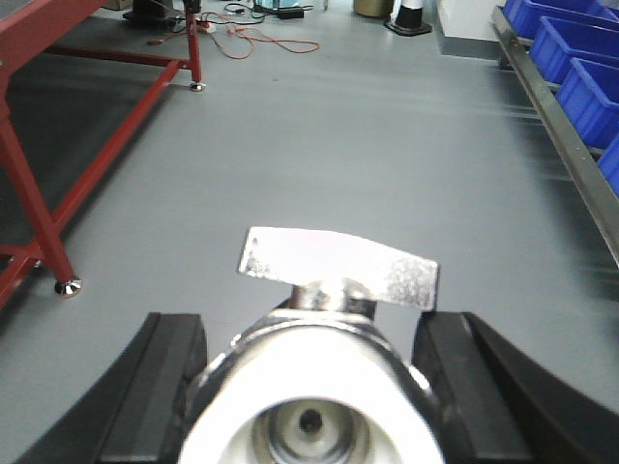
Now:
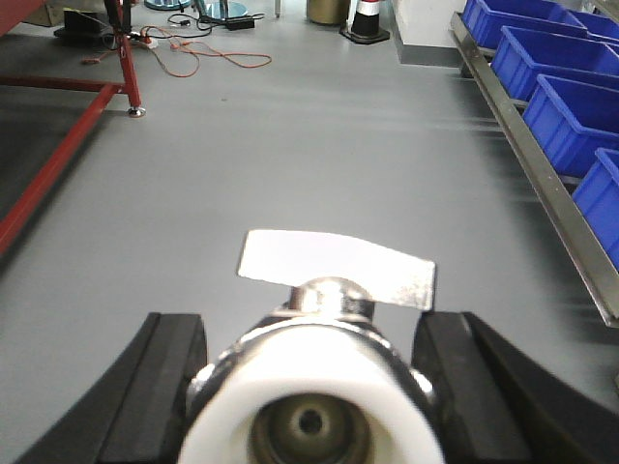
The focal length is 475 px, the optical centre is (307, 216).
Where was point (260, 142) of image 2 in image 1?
[307, 118]
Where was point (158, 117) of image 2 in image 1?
[215, 92]
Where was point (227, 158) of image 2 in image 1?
[278, 130]
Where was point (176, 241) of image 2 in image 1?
[233, 196]
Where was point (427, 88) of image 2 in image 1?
[467, 77]
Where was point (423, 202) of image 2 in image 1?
[457, 177]
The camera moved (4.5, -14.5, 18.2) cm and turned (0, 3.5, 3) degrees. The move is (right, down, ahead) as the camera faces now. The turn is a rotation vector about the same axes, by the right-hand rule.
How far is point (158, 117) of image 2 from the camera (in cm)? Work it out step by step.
In image 1: (215, 92)
Lens distortion: small
With the camera's turn undone = (215, 92) rotated by (0, -3.5, -3) degrees = (178, 96)
Parallax in y = 96 − 117 = -21 px
Pixels from centre = 96 − 216 = -120 px
Depth = (focal length × move down − pixels from centre × move ahead) ÷ parallax = (475 × (-14.5) − (-120) × 18.2) ÷ (-21) = (-6887.5 − (-2184)) ÷ (-21) = -4703.5 ÷ (-21) = 224.0 cm
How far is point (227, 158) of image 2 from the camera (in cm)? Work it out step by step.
In image 1: (278, 130)
Lens distortion: small
With the camera's turn undone = (278, 130) rotated by (0, -3.5, -3) degrees = (244, 132)
Parallax in y = 132 − 158 = -26 px
Pixels from centre = 132 − 216 = -84 px
Depth = (focal length × move down − pixels from centre × move ahead) ÷ parallax = (475 × (-14.5) − (-84) × 18.2) ÷ (-26) = (-6887.5 − (-1528.8)) ÷ (-26) = -5358.7 ÷ (-26) = 206.1 cm
